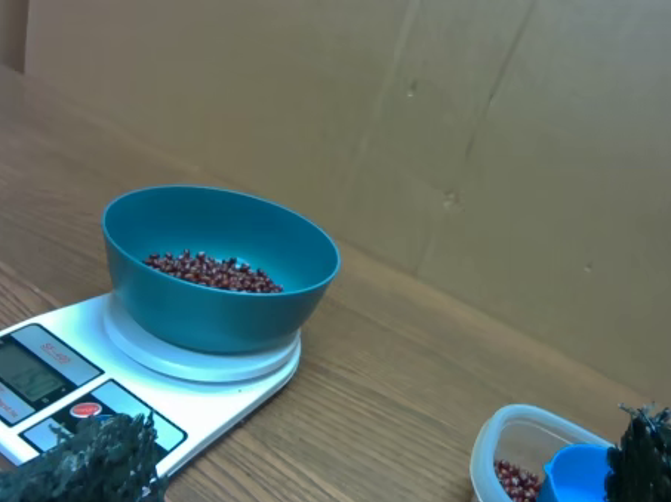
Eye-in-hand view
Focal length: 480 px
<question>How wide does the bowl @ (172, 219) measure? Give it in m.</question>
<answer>around 0.153 meters</answer>
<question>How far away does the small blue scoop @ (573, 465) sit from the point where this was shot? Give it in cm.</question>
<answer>around 30.6 centimeters</answer>
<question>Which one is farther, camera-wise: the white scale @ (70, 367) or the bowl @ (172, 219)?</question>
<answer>the bowl</answer>
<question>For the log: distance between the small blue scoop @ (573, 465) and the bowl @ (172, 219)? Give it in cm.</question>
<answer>around 35.5 centimeters</answer>
